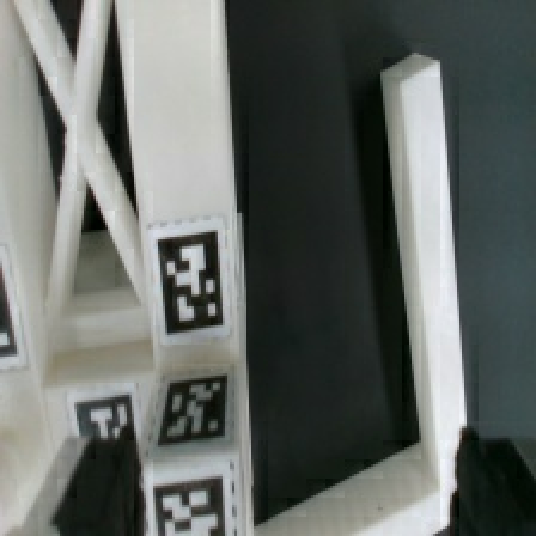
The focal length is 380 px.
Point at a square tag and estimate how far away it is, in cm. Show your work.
Location: (187, 259)
Endpoints: (153, 284), (229, 277)
Apparent size = √((229 − 153)² + (284 − 277)²) = 76 px
True size ≈ 2.7 cm
Distance from the camera = focal length × true size / apparent size = 380 × 2.7 / 76 = 13.5 cm
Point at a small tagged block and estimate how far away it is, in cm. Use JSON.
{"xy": [13, 343], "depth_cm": 14.2}
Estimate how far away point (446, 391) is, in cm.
23.1
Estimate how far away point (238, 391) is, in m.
0.130
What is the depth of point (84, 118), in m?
0.135
